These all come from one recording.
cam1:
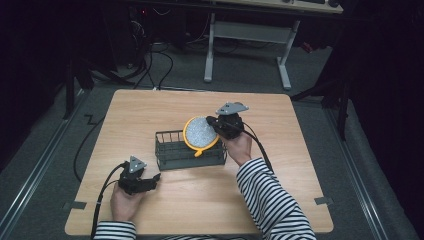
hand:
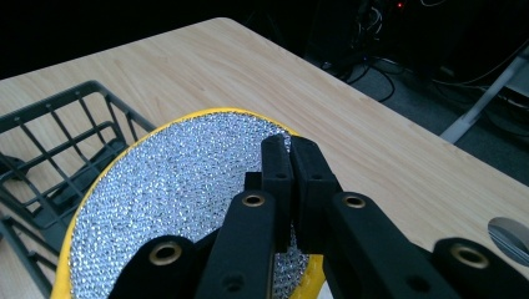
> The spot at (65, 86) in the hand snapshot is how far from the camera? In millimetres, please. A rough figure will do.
346 mm
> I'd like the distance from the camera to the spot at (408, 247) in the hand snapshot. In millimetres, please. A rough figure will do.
56 mm
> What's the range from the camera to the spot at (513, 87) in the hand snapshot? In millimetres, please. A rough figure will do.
1189 mm
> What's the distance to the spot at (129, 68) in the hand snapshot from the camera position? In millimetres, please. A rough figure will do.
384 mm
